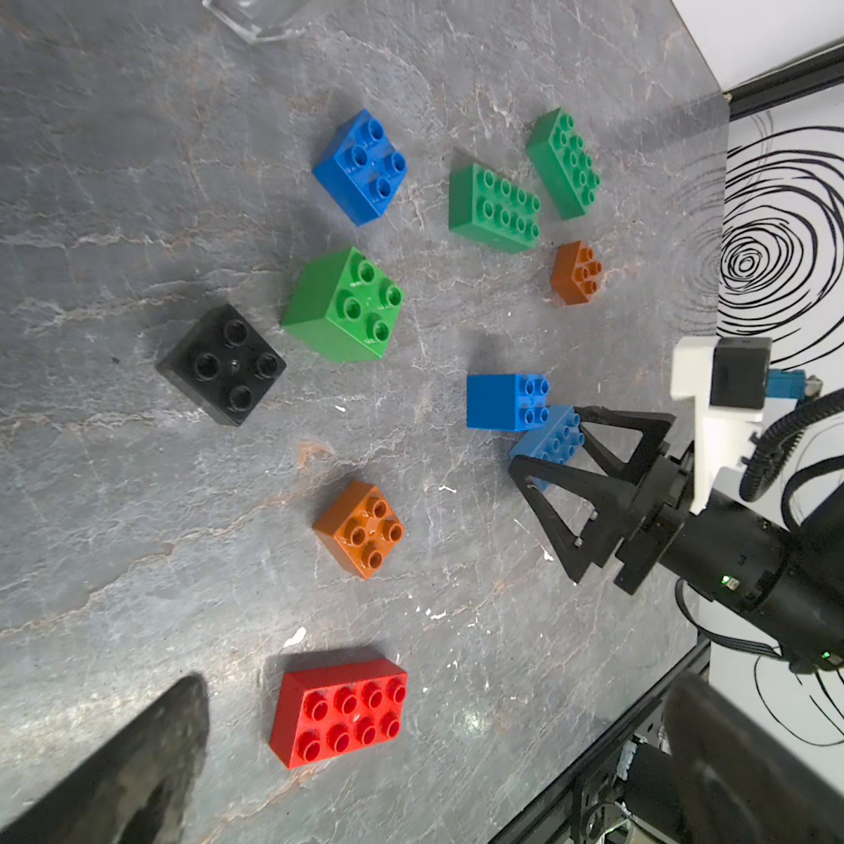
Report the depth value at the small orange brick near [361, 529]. about 22.1 cm
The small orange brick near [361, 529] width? about 3.6 cm
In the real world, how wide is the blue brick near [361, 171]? about 3.7 cm
